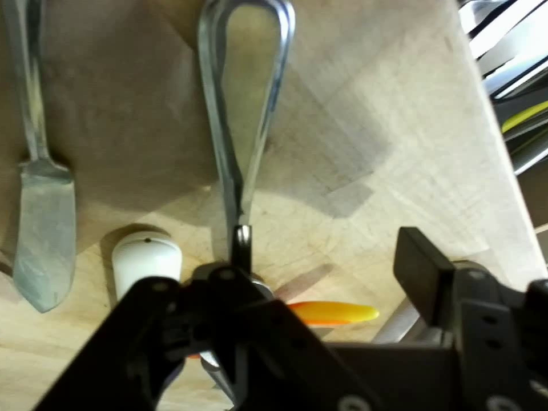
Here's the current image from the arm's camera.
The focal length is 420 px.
The point at 296,120 is at a depth of 14.0 cm.
Seen from the camera, the point at 293,355 lies at a depth of 8.4 cm.
The point at 7,250 appears at a camera distance of 17.2 cm.
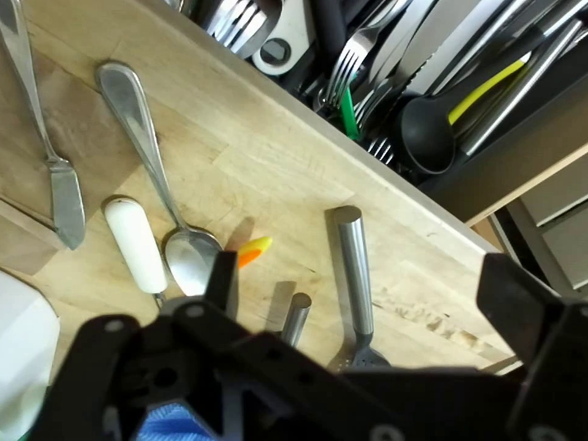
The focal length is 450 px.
The point at 437,210 is at a depth of 38.8 cm.
Seen from the camera, the point at 362,118 lies at a depth of 49.4 cm.
The point at 106,379 appears at a camera distance of 8.9 cm.
